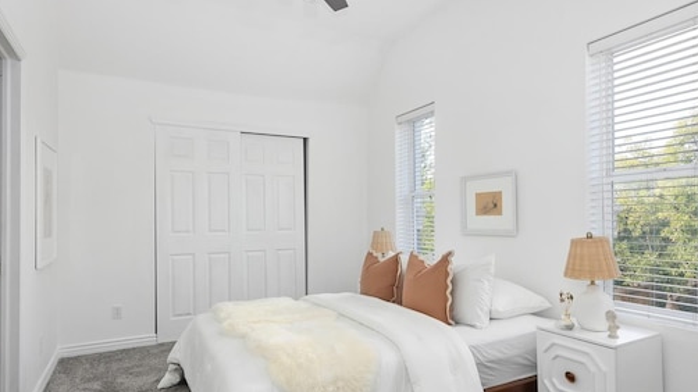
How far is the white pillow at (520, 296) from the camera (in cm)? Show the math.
Edge pixels: (490, 305), (551, 305)
Physical span ≈ 39.5 cm
Span in the image = 551 − 490 = 61 px
Focal length ≈ 460 px
Distance = focal length × physical span / span in the image = 460 × 39.5 / 61 = 297.9 cm
